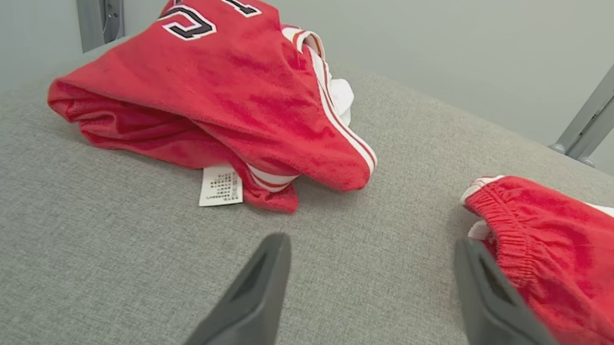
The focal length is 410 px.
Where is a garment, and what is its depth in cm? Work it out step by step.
Location: (212, 93)
Endpoints: (112, 49), (366, 144)
Size in pixels = sqrt((366 - 112)^2 + (144 - 49)^2) = 271 px
Real size ≈ 16.4 cm
Distance from the camera = focal length * real size / size in pixels = 410 * 16.4 / 271 = 24.8 cm
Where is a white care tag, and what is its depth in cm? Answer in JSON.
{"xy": [223, 184], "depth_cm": 25.2}
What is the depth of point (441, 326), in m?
0.239
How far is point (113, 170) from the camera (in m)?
0.246
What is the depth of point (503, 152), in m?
0.418
